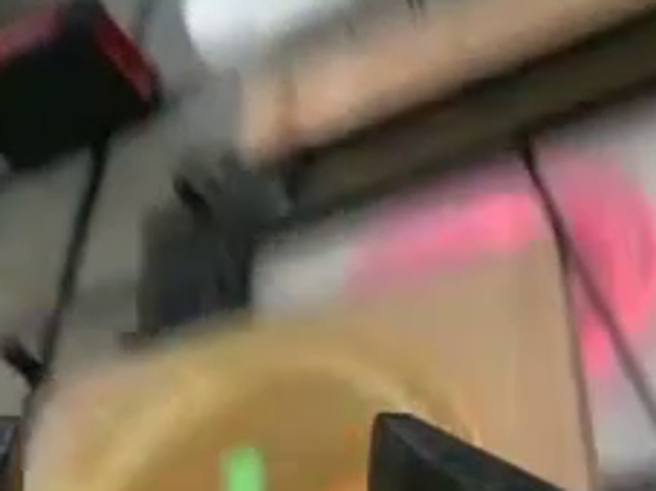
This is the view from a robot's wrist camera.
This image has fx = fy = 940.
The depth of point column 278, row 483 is 276 millimeters.
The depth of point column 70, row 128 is 2584 millimeters.
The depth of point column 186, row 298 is 605 millimeters.
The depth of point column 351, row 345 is 294 millimeters.
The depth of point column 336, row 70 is 683 millimeters.
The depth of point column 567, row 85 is 556 millimeters.
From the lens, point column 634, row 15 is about 566 millimeters away.
